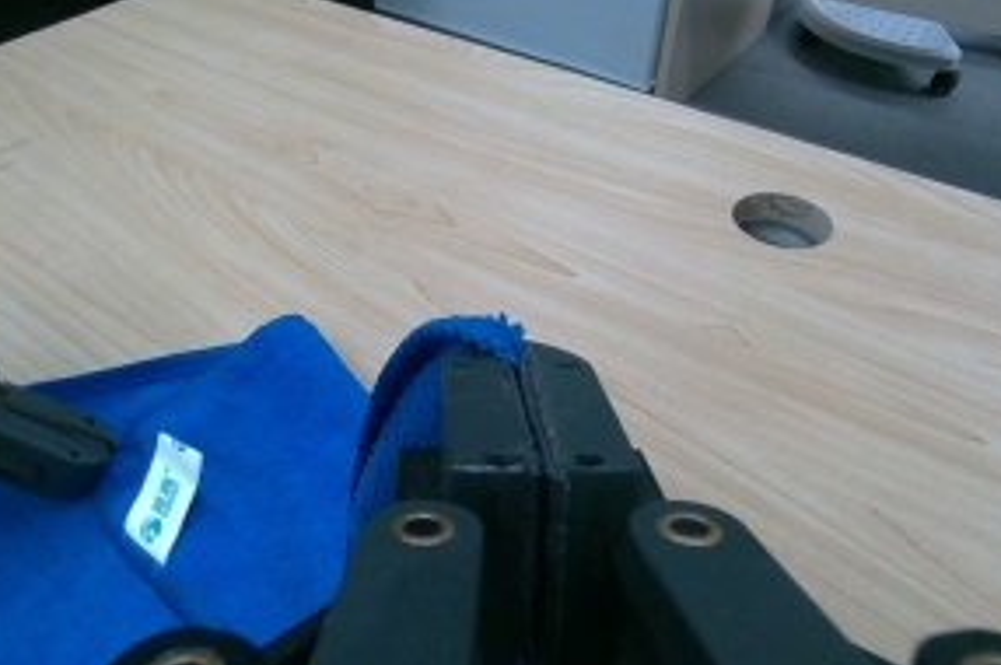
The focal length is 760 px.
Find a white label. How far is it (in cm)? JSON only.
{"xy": [162, 502], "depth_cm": 26.3}
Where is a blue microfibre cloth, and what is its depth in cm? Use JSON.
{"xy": [50, 593], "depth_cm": 24.7}
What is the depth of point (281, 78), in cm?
51.8
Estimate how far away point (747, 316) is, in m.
0.340
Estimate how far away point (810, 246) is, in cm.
37.6
